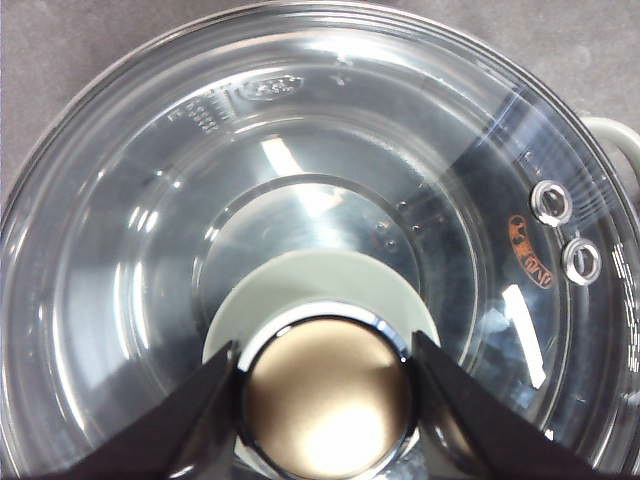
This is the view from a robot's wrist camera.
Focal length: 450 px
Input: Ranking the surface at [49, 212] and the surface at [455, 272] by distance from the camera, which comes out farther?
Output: the surface at [455, 272]
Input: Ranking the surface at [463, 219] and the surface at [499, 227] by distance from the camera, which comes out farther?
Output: the surface at [463, 219]
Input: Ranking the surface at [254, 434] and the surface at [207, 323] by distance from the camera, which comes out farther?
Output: the surface at [207, 323]
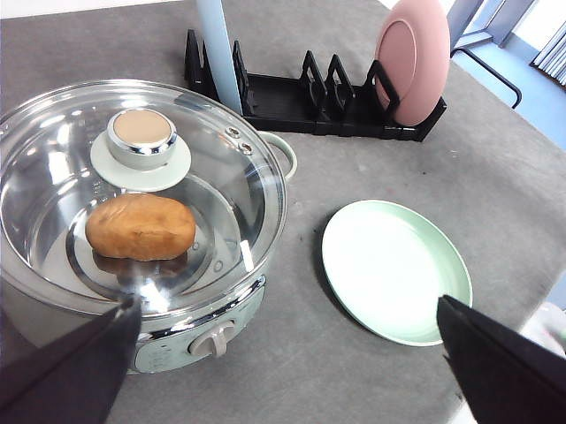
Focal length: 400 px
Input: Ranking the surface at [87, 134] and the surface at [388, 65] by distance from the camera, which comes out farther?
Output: the surface at [388, 65]
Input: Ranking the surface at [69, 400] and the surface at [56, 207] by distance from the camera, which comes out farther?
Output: the surface at [56, 207]
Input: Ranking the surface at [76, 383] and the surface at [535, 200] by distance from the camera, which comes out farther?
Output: the surface at [535, 200]
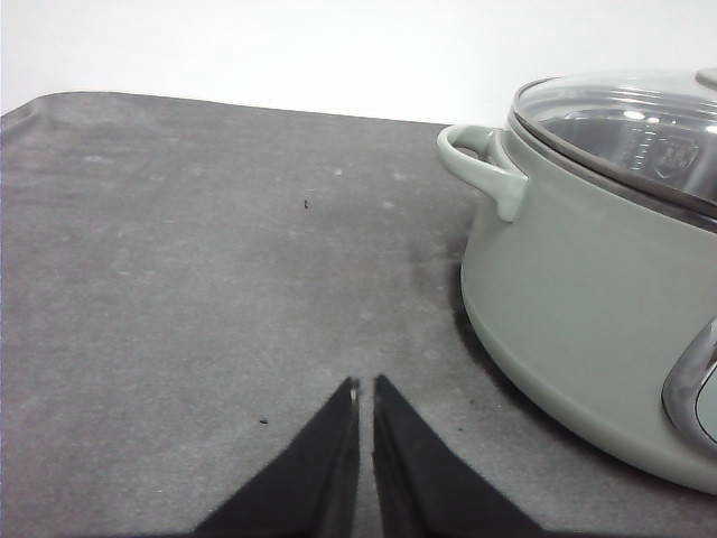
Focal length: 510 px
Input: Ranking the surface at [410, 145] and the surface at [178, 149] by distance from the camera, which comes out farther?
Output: the surface at [410, 145]
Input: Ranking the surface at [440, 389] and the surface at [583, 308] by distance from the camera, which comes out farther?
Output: the surface at [440, 389]
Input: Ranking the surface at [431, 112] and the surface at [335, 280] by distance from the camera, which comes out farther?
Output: the surface at [431, 112]
